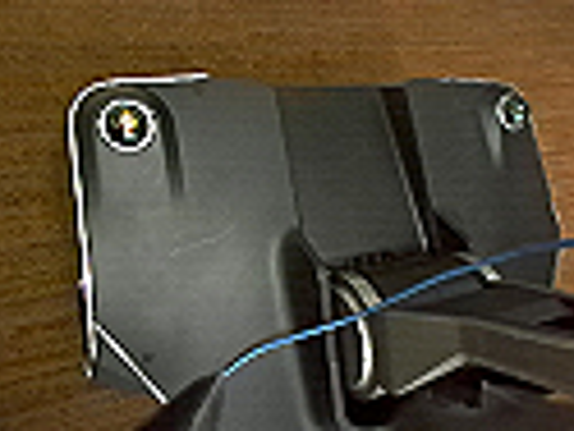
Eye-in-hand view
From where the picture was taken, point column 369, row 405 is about 46.1 centimetres away.
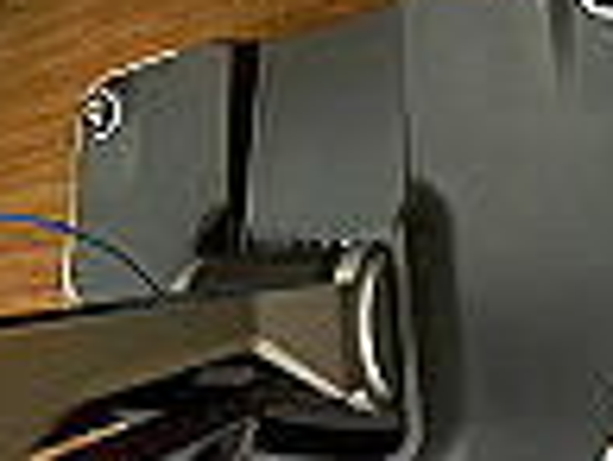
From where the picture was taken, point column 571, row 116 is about 40.5 centimetres away.
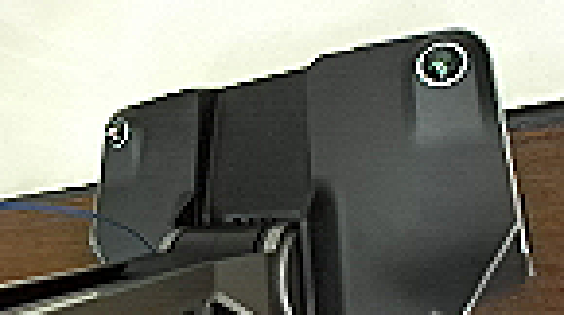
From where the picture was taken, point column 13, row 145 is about 121.8 centimetres away.
